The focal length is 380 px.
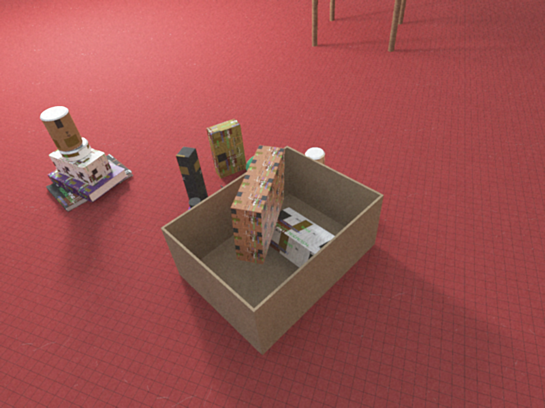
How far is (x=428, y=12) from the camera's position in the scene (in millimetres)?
2161

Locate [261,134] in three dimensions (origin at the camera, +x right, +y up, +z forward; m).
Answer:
(-0.038, 0.251, 1.363)

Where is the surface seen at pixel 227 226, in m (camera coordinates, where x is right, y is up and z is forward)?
(-0.116, -0.059, 0.980)

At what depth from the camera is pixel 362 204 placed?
2.981 ft

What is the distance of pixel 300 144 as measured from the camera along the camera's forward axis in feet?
4.28

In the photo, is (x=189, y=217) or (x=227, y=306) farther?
(x=189, y=217)

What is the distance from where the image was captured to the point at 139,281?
0.93m

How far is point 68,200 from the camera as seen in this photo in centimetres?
114.8

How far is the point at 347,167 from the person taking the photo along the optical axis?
1194mm

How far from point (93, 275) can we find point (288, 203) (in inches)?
21.60

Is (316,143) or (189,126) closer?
(316,143)

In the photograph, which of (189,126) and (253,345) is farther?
(189,126)

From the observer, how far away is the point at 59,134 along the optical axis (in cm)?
105.5

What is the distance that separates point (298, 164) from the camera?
100.8 centimetres

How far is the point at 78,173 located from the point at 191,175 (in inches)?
15.23

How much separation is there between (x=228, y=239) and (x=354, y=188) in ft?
1.17

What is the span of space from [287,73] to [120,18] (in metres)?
1.47
